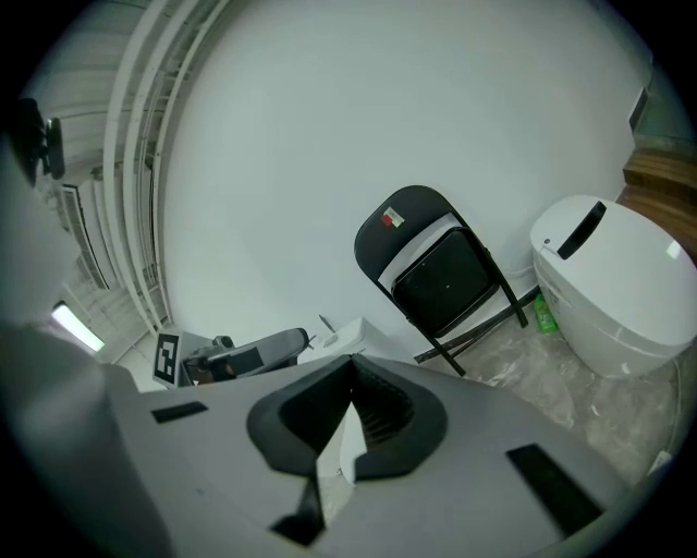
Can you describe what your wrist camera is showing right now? The fisheye view is tilted and shows a plain pale wall with a black folding chair in front of it and a large white, smooth-sided fixture that looks like a smart toilet to the right. Grey and black gripper parts fill the bottom of the view, and a grey device with a black-and-white square marker is at the lower left. Pale beams or pipes and a bright light appear on the left.
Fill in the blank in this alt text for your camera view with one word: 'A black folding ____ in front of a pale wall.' chair
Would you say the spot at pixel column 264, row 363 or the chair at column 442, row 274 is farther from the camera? The chair at column 442, row 274
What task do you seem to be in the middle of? Unclear from this one view
